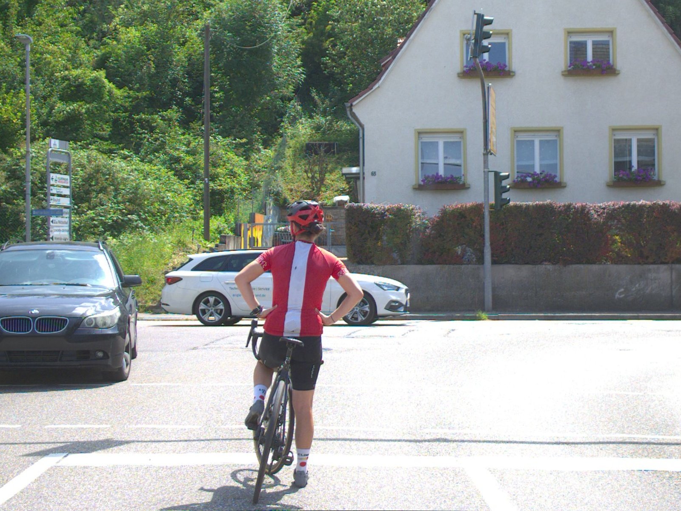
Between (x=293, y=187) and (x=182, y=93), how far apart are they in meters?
7.10

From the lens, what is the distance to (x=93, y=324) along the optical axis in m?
15.0

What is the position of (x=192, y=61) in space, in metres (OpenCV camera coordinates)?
(-5.80, -7.57, 57.18)

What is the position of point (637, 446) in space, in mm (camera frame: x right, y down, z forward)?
(2144, 1369, 10535)

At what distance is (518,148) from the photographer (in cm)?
3884

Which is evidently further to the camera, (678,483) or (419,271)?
(419,271)

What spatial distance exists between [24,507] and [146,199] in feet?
106

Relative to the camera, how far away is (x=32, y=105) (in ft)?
133

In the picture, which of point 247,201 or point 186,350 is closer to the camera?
point 186,350

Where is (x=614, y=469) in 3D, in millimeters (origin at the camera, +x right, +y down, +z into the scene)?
(1792, 1386, 9530)

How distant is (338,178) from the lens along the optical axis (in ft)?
189

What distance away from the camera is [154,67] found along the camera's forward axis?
188 ft

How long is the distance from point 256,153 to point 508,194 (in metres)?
20.2

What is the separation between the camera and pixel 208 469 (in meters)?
9.38

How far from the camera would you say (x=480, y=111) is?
38.9 m

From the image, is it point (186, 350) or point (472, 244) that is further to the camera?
point (472, 244)

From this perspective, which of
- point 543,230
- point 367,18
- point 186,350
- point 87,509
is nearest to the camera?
point 87,509

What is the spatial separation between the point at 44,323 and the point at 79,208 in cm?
2103

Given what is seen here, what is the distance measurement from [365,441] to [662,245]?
23564 millimetres

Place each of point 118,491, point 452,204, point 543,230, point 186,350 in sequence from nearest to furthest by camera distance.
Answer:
1. point 118,491
2. point 186,350
3. point 543,230
4. point 452,204

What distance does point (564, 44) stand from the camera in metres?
38.7

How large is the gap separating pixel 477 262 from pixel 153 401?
21286 millimetres

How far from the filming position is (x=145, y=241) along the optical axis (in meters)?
37.2
